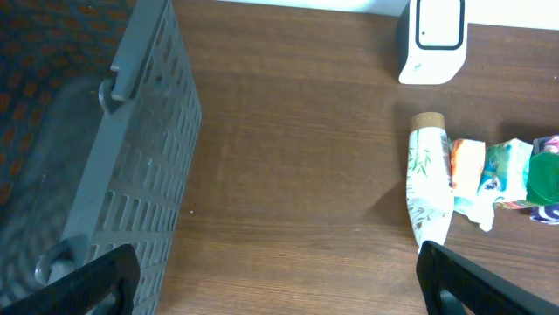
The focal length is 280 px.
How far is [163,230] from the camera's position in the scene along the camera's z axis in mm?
335

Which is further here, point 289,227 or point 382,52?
point 382,52

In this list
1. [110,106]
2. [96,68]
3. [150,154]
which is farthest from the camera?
[96,68]

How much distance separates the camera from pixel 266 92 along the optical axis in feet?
1.575

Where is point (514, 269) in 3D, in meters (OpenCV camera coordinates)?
(0.337, 0.160, 0.405)

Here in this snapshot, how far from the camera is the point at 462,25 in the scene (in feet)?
1.409

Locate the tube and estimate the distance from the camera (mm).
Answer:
(428, 187), 397 mm

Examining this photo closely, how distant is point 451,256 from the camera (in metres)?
0.079

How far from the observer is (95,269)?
0.075 meters

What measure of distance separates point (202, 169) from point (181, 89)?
0.163 meters

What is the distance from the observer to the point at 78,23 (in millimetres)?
334

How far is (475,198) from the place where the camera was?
14.70 inches

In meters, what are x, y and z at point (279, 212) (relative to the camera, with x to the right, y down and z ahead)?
(-0.001, 0.081, 0.426)

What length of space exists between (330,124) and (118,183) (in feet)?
1.120

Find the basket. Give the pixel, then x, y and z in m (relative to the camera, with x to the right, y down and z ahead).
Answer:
(149, 176), at (-0.118, 0.016, 0.255)

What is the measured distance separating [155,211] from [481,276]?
0.929 ft

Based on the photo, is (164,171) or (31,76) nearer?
(164,171)

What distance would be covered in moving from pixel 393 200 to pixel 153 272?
34.2cm

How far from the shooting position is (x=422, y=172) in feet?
1.341
